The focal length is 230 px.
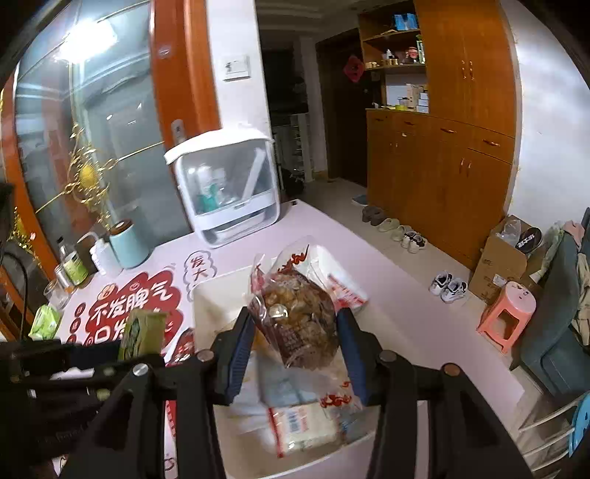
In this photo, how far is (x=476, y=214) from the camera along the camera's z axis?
1.207 meters

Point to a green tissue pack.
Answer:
(44, 322)

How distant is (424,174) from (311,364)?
1876mm

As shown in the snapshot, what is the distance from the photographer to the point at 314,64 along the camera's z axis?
7.711ft

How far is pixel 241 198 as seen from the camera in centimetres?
59.0

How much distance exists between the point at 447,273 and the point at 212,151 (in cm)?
152.4

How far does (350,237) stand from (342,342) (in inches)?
20.12

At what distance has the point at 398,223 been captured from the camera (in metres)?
1.927

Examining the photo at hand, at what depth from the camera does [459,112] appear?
100.6 centimetres

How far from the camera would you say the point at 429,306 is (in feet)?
1.203

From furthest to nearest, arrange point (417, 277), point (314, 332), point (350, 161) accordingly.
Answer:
point (350, 161) → point (417, 277) → point (314, 332)

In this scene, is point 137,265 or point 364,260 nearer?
point 364,260

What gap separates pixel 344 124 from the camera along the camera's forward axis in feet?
8.777

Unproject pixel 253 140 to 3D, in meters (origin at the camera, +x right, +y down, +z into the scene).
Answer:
(-0.112, -0.299, 0.536)

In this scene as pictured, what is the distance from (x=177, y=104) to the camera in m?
0.506

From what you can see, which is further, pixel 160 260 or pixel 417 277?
pixel 417 277

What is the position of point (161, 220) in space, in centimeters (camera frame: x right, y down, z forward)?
(-47.6, -11.7, 69.3)

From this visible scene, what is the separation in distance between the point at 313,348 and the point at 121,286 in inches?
26.54

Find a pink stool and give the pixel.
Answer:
(507, 313)
